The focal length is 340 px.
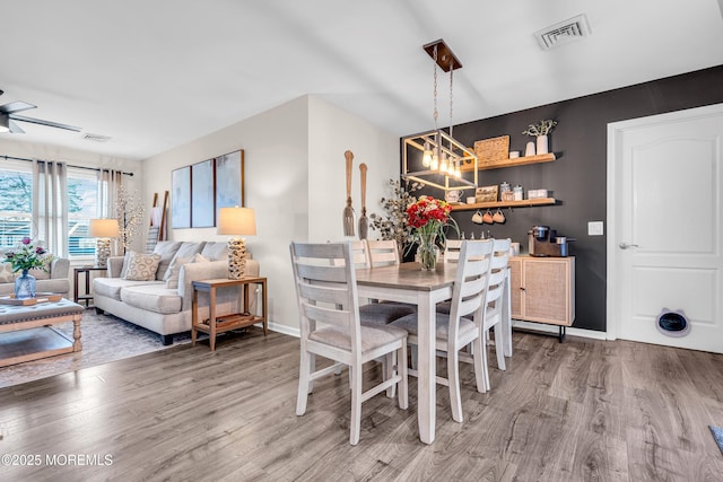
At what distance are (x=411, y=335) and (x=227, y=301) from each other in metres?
2.32

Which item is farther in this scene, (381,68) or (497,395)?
(381,68)

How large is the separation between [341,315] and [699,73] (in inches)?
152

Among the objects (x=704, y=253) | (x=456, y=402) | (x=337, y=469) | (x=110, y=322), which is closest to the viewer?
(x=337, y=469)

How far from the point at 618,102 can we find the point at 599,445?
3.25 metres

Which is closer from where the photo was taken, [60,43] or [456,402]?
[456,402]

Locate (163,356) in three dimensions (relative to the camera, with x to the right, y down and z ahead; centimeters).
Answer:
(-169, 98, 294)

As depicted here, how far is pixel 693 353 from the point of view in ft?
9.82

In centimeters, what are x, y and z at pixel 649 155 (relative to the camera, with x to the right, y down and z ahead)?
(277, -83, 332)

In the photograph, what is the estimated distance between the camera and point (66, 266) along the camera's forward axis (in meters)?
4.66

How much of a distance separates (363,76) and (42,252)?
3.45 metres

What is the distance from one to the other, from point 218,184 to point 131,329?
199 centimetres

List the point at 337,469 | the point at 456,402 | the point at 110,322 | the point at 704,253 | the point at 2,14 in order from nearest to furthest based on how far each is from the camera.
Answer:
the point at 337,469 → the point at 456,402 → the point at 2,14 → the point at 704,253 → the point at 110,322

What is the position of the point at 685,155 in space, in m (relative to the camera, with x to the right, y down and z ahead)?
(2.97, -0.79, 3.16)

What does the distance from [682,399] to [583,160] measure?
7.68 feet

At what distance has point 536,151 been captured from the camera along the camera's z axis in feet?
12.4

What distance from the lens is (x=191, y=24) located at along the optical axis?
93.2 inches

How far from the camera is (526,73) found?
3.07 m

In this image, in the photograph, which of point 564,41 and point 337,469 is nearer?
point 337,469

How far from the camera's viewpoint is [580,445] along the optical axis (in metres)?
1.66

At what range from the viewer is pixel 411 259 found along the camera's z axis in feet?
16.4

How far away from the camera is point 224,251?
13.1ft

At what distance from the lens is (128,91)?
343cm
